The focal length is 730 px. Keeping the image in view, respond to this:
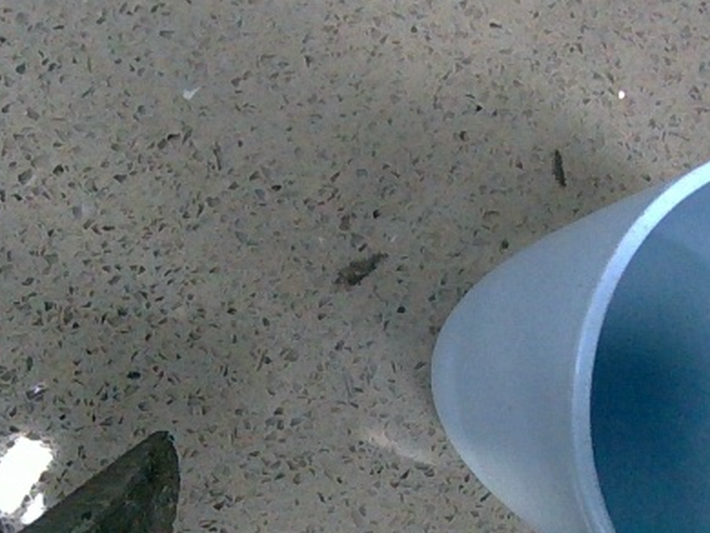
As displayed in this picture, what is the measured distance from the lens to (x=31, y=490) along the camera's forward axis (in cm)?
16.9

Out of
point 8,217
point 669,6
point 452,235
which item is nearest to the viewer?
point 8,217

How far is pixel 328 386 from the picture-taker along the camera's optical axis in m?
0.187

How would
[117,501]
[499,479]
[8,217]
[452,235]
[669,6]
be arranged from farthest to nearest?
[669,6], [452,235], [8,217], [499,479], [117,501]

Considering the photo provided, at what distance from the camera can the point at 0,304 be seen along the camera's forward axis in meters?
0.173

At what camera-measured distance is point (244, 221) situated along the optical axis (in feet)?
0.616

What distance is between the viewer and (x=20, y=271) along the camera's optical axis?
175 mm

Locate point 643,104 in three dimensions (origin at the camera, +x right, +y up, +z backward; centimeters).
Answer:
(8.8, 4.9, -22.1)

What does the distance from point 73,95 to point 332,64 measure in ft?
0.212

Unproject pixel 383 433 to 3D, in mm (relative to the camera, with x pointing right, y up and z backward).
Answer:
(7, -44, -188)

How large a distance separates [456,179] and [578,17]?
0.066 metres

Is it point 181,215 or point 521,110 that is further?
point 521,110

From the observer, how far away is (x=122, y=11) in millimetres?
188

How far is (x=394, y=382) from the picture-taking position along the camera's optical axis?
0.626ft

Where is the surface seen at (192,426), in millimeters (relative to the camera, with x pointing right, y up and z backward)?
(-40, -39, -178)

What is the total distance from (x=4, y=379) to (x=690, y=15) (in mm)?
223

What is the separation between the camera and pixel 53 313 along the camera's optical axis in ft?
0.575

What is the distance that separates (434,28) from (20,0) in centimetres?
10.4

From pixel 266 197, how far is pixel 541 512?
0.364ft

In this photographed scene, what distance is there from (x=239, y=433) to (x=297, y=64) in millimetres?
97

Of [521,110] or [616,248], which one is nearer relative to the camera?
[616,248]

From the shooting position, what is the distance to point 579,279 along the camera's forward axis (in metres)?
0.100

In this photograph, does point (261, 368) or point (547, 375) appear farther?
point (261, 368)
